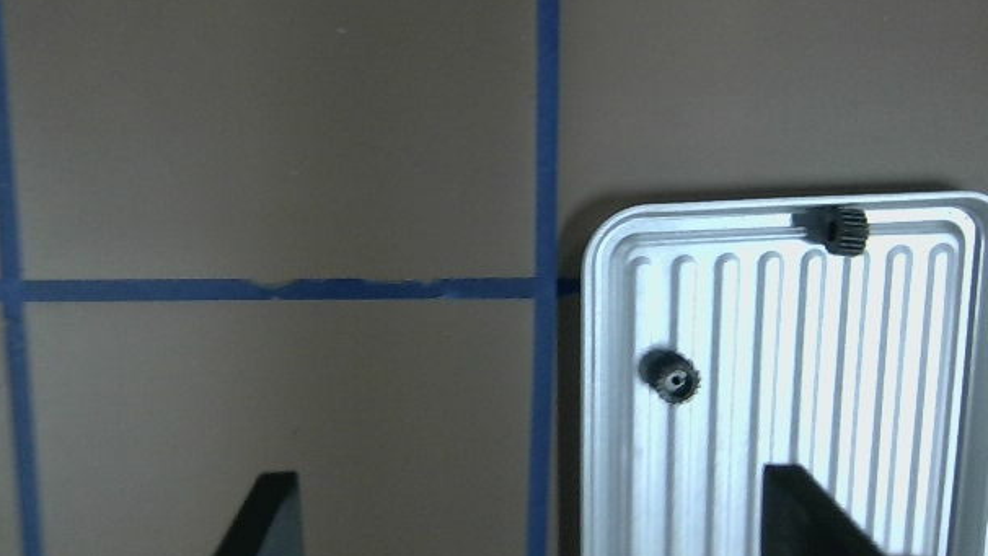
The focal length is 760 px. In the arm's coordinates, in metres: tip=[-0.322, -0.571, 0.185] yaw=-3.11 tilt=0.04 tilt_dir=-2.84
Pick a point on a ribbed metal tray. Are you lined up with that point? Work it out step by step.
Ribbed metal tray: pixel (842, 367)
Going straight down, the gripper lands at: (481, 297)
Gap right in the image ≈ 0.170 m
Gap up in the image ≈ -0.038 m
Image right, in the arm's axes = (cos(yaw), sin(yaw)) = (cos(-3.11), sin(-3.11)) = (-1.000, -0.032)
Image up, in the arm's axes = (-sin(yaw), cos(yaw)) = (0.032, -1.000)
Move = gap right × image right + gap up × image up = 0.170 × (-1.000, -0.032) + (-0.038) × (0.032, -1.000) = (-0.171, 0.033) m
New position = tip + move = (-0.322, -0.571) + (-0.171, 0.033) = (-0.493, -0.538) m
Distance to move = √((-0.171)² + 0.033²) = 0.174 m
Lined up (within 0.02 m)? 0.174 ≥ 0.02, so no
